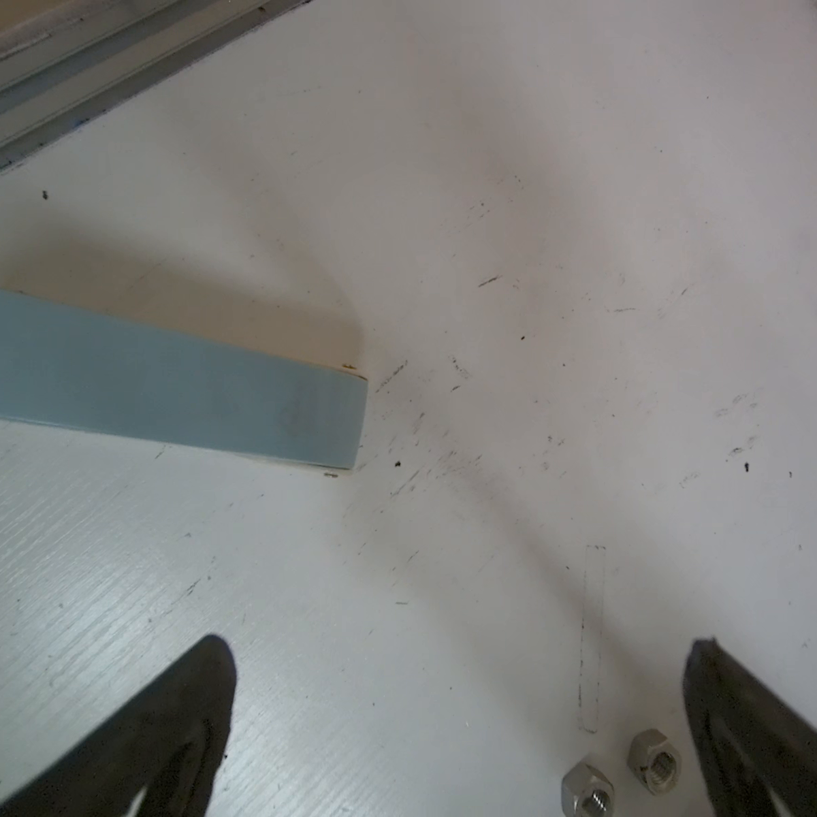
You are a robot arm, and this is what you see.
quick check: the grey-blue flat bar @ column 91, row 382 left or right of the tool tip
Relative to the end effector, the grey-blue flat bar @ column 91, row 382 falls on the left.
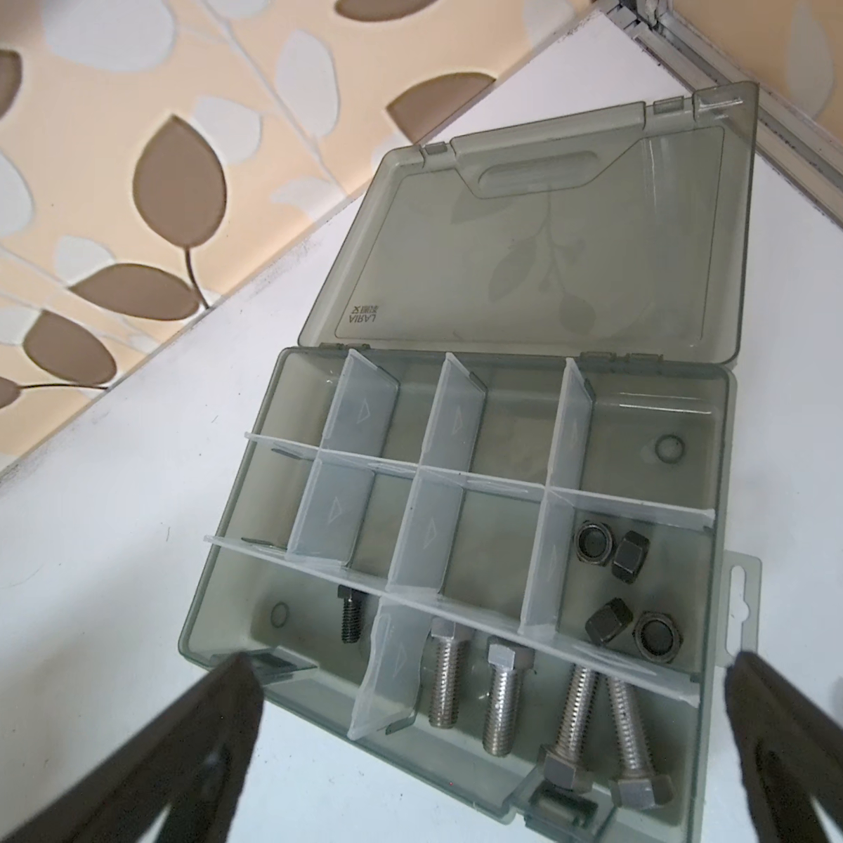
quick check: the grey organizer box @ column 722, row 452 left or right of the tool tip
Relative to the end effector, the grey organizer box @ column 722, row 452 falls on the right.
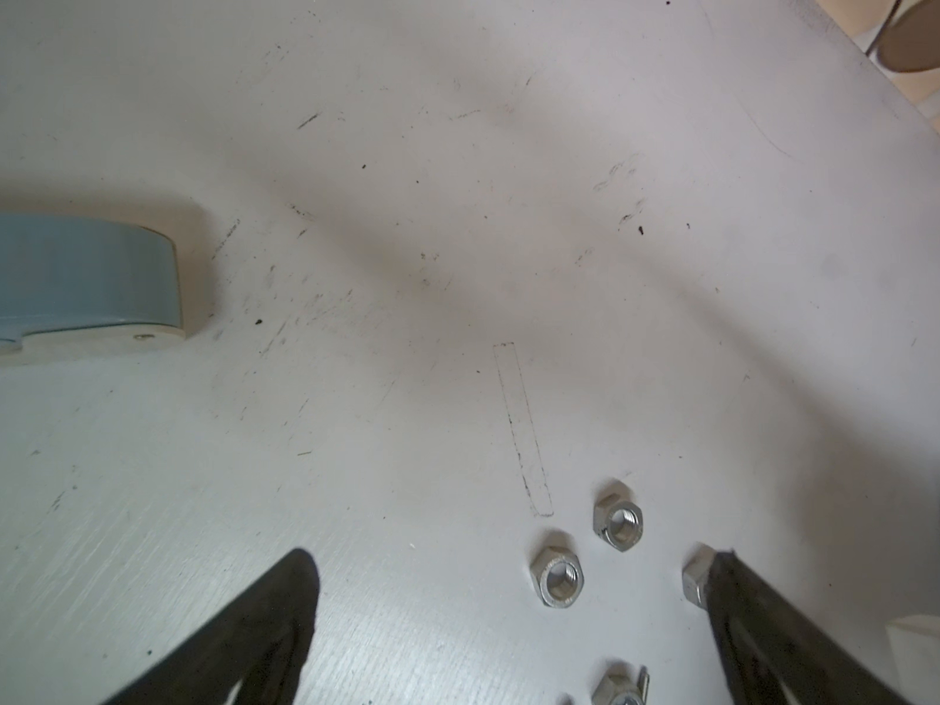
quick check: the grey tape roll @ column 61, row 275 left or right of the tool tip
Relative to the end effector, the grey tape roll @ column 61, row 275 falls on the left.
